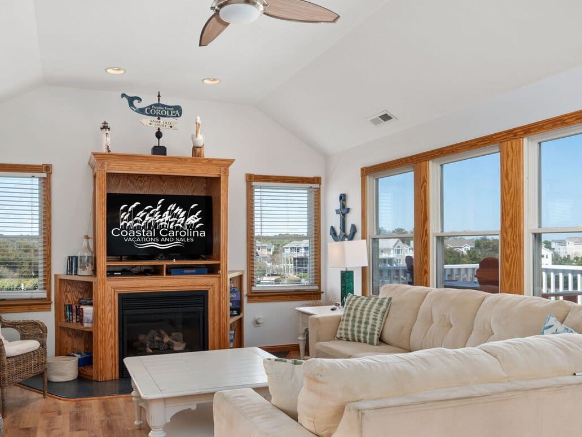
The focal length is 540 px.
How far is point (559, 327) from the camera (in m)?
2.67
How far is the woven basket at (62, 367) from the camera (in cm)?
493.8
